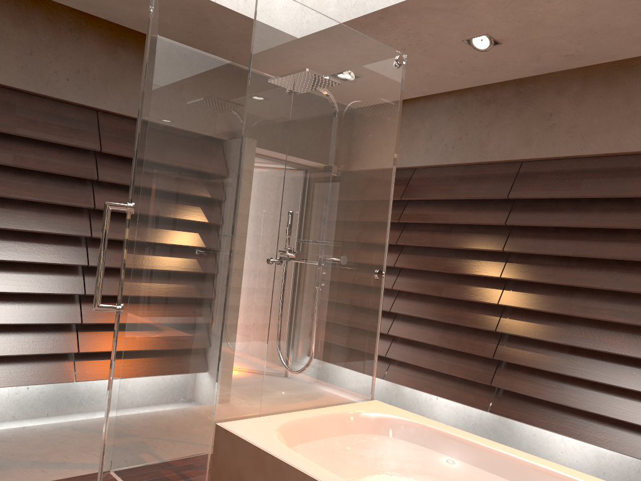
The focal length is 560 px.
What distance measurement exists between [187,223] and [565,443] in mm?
2814

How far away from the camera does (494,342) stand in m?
3.97

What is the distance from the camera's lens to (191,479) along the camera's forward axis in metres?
2.75

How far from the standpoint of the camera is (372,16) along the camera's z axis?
3039 millimetres

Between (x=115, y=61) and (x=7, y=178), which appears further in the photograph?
(x=115, y=61)

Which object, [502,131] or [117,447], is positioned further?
[502,131]

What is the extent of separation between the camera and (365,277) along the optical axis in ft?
8.63

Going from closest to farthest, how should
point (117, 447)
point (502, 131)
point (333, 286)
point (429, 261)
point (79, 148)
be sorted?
point (333, 286)
point (117, 447)
point (79, 148)
point (502, 131)
point (429, 261)

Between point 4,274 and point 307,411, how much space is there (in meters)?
2.16

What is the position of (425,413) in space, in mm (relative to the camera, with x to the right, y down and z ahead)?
(853, 1400, 4491)

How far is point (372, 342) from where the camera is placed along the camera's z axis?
8.80 ft

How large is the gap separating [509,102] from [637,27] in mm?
1256

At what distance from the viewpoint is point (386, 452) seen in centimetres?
221

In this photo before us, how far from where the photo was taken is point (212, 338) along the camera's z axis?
3.11 m

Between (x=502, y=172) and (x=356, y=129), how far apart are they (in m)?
1.96

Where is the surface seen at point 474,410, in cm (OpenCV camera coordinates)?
(116, 128, 417)

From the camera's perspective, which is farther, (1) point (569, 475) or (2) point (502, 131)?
(2) point (502, 131)

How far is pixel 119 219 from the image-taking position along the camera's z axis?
3.83 metres

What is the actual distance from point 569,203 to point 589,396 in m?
1.24

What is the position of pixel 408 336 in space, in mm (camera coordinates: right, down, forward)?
(710, 771, 4484)

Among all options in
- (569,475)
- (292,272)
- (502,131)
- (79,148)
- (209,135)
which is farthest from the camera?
(502,131)

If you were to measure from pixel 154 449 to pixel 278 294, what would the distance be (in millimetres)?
1278

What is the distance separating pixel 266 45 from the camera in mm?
2191
